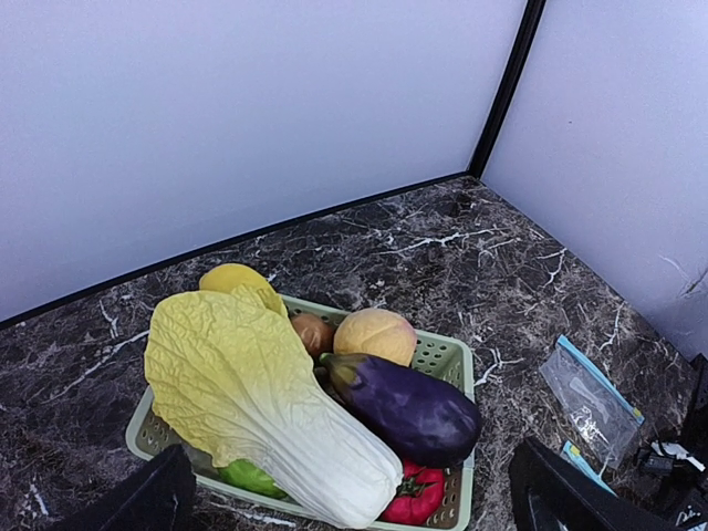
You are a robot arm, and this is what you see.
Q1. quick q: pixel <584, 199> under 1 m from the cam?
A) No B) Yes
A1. B) Yes

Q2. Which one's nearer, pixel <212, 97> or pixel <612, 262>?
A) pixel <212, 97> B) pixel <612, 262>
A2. A) pixel <212, 97>

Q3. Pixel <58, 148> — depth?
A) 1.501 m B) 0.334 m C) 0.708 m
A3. B) 0.334 m

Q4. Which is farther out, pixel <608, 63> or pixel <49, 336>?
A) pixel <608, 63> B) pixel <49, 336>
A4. A) pixel <608, 63>

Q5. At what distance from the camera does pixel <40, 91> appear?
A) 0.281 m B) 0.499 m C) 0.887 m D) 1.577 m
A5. A) 0.281 m

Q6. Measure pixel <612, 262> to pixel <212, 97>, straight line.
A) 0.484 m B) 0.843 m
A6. B) 0.843 m

